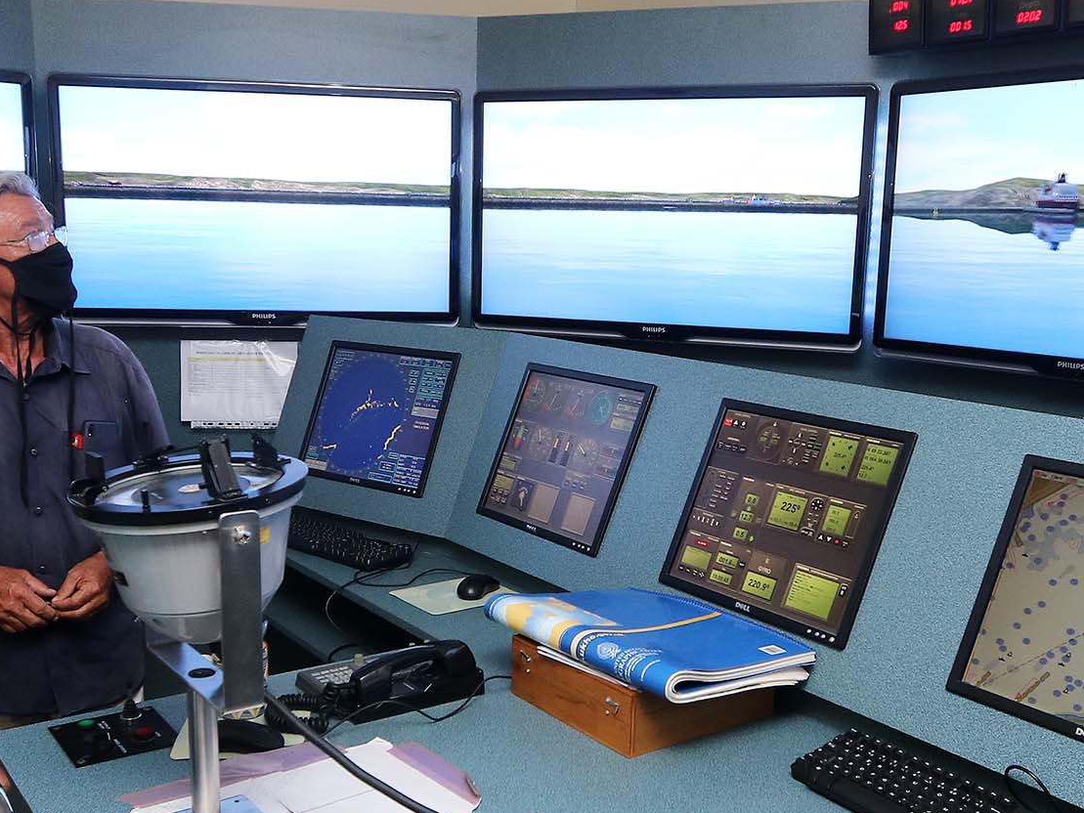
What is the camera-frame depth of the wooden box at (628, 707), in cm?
188.1
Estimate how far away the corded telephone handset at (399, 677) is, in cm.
195.3
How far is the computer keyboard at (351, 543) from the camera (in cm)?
285.2
